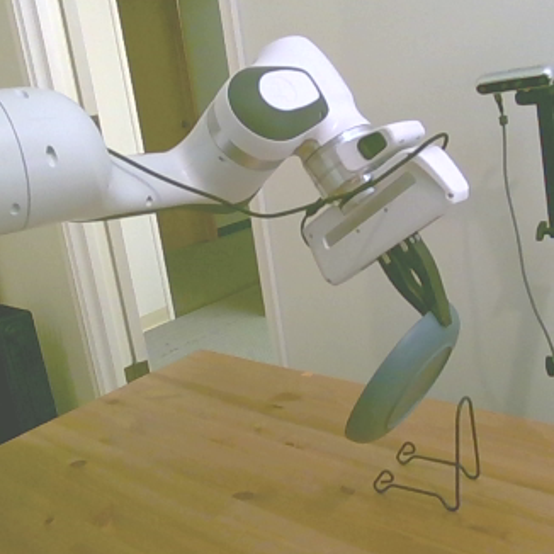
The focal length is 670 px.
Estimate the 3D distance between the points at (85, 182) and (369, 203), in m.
0.299
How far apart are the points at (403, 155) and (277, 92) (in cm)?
13.5
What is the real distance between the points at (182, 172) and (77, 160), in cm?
19.7
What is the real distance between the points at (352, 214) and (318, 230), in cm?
5.0
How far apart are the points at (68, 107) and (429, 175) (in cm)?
33.1
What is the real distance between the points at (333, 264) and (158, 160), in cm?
22.1
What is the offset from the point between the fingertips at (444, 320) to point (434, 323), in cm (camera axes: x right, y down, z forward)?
-1.2, 0.3, -0.4
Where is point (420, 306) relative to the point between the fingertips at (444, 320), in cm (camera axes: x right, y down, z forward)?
-2.5, -1.4, 0.1
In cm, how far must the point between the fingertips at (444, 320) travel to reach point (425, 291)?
3.8
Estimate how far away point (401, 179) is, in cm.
66.6
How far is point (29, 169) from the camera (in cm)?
48.3
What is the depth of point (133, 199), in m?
0.647
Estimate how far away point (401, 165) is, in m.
0.658
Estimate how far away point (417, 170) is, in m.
0.649
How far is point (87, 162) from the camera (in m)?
0.517
